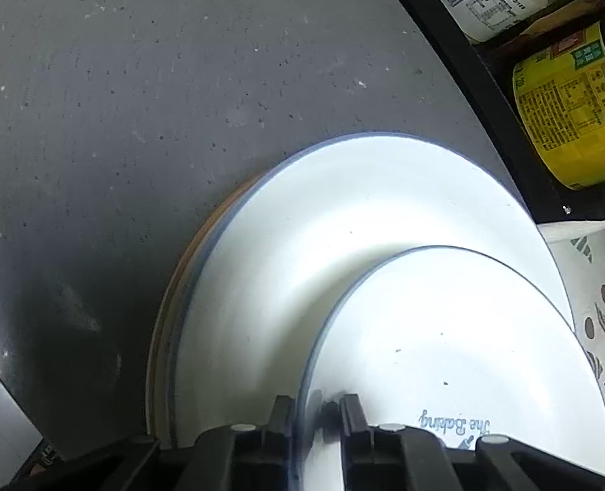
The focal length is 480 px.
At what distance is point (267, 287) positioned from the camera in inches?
5.91

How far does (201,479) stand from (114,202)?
123 millimetres

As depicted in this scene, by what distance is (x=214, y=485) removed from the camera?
0.072 meters

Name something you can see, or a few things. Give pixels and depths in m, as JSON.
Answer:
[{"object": "flat board", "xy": [164, 340], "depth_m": 0.129}, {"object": "grey counter", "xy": [71, 93], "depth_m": 0.168}, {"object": "small plate", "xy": [452, 366], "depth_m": 0.182}, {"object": "larger plate", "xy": [325, 226], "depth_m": 0.166}]

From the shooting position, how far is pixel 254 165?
200 mm

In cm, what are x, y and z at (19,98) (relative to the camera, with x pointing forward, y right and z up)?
(15.7, -11.2, 6.1)

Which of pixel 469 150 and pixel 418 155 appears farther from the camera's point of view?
pixel 469 150

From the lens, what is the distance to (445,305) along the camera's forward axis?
180mm

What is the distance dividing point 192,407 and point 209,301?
0.101 ft

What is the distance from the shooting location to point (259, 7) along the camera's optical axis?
0.219m

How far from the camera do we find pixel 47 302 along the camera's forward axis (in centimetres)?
15.0

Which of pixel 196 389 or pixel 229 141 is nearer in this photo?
pixel 196 389

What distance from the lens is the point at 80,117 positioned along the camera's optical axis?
0.168 m

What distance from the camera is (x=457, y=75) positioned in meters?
0.276

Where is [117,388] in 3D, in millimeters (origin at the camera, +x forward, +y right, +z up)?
(155, -67, -50)

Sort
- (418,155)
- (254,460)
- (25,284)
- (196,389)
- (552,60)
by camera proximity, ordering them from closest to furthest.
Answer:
(254,460)
(196,389)
(25,284)
(418,155)
(552,60)

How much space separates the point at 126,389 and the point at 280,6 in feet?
0.643

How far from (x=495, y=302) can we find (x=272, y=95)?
135 millimetres
